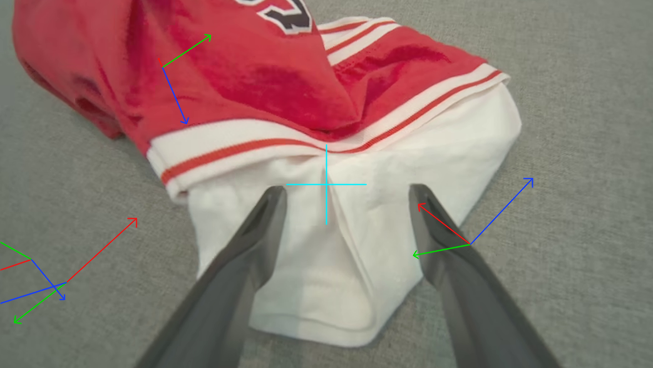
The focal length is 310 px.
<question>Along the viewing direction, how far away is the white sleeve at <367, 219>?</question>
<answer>Around 11.1 cm</answer>
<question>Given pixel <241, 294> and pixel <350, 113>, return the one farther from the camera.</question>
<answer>Pixel <350, 113></answer>
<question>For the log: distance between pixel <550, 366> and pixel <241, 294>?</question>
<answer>Around 6.3 cm</answer>
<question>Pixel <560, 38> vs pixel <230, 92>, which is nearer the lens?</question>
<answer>Pixel <230, 92></answer>
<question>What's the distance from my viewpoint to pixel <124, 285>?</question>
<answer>Around 13.8 cm</answer>
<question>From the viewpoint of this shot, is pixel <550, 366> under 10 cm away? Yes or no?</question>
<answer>Yes</answer>
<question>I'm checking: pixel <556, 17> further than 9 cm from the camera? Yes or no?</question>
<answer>Yes</answer>
